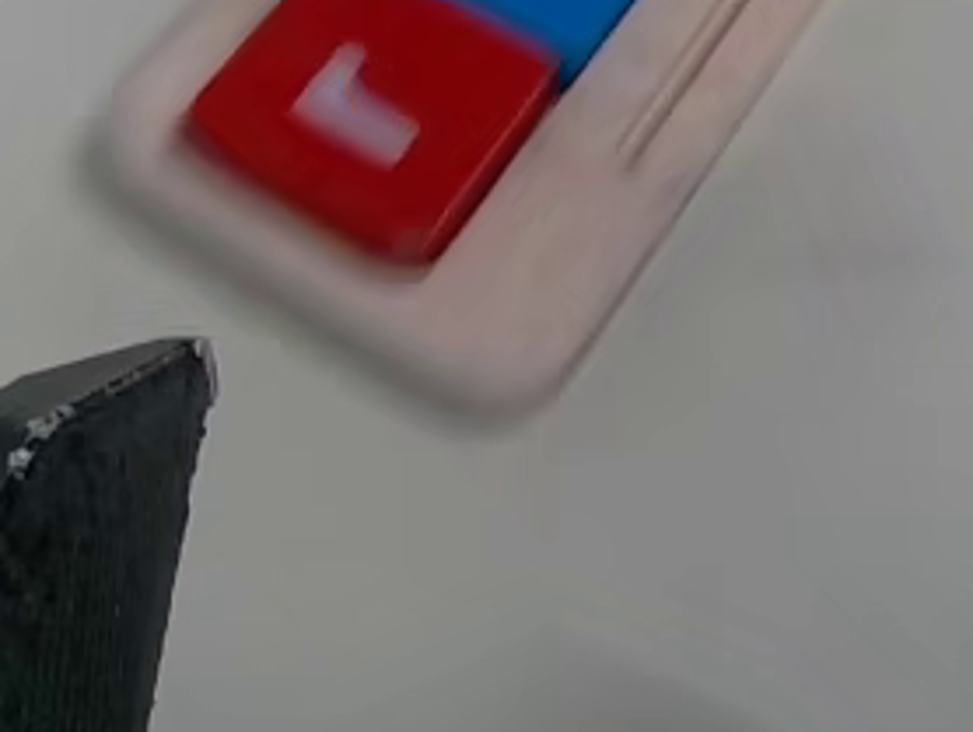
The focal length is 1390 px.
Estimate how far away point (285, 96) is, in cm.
15.0
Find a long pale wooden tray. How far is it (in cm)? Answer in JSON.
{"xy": [484, 327], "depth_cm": 14.6}
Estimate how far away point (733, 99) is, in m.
0.17
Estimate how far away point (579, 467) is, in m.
0.14
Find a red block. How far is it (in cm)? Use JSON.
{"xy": [376, 106], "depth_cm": 15.1}
